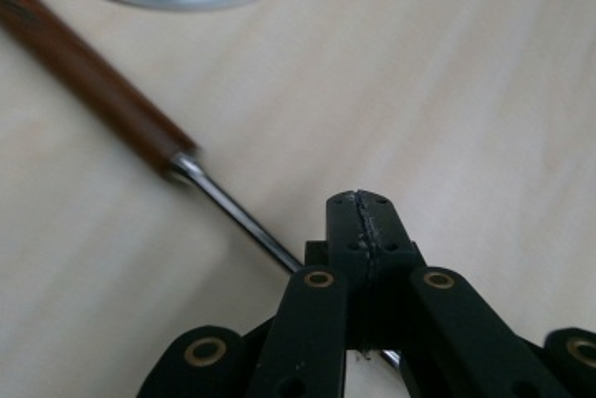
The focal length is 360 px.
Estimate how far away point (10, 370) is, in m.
0.11
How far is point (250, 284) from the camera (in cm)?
13.1
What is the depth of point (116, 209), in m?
0.13
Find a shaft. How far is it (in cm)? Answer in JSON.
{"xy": [237, 218], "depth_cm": 13.4}
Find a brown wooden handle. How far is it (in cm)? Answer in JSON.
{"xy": [85, 77], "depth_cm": 13.4}
